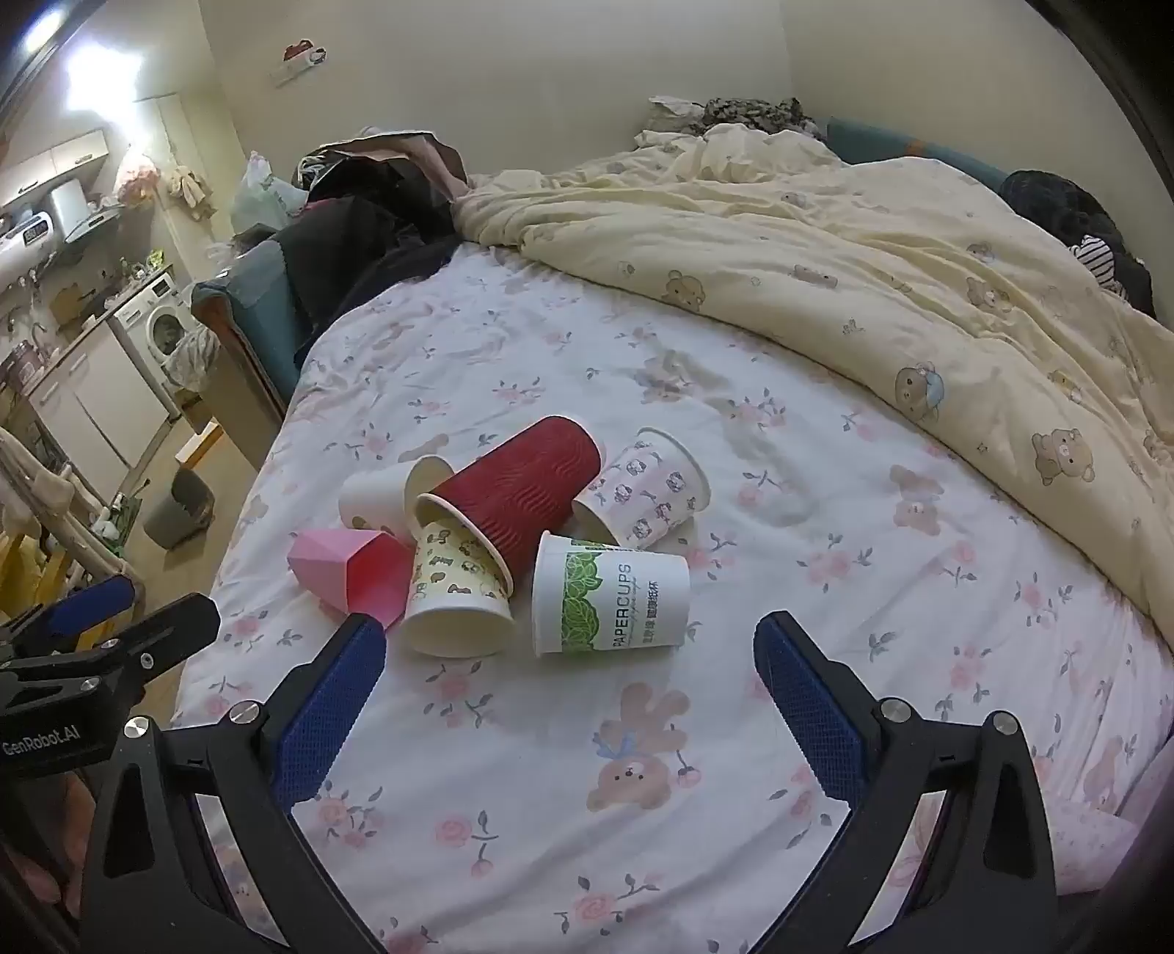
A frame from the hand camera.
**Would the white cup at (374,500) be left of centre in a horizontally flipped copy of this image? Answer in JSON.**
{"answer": "no"}

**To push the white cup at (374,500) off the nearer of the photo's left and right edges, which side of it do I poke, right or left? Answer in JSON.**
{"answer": "right"}

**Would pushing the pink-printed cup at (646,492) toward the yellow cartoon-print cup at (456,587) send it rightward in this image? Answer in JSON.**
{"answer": "no"}

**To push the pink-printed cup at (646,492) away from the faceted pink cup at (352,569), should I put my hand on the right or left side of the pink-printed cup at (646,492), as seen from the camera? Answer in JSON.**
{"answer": "left"}

